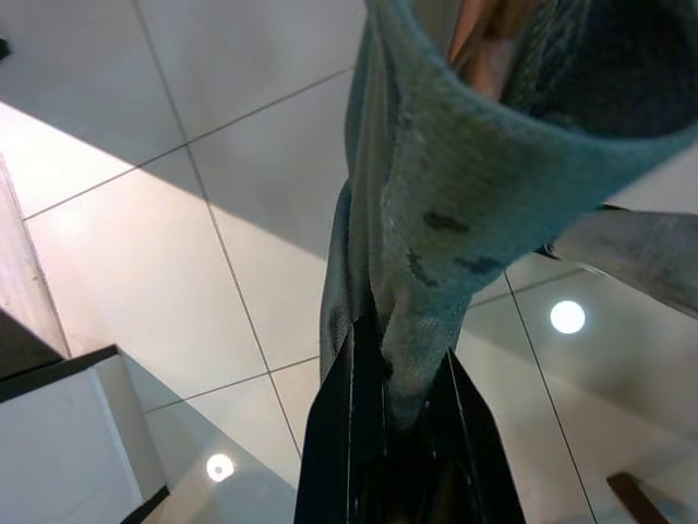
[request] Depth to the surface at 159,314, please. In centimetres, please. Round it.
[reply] roughly 97 cm
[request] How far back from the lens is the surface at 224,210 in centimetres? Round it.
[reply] roughly 94 cm
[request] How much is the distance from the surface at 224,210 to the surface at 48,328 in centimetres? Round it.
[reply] roughly 49 cm
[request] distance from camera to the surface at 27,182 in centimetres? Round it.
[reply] roughly 97 cm
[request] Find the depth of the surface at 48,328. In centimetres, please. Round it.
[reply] roughly 99 cm
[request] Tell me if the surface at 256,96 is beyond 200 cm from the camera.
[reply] no
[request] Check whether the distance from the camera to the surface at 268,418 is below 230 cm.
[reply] yes
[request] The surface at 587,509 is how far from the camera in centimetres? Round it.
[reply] roughly 96 cm
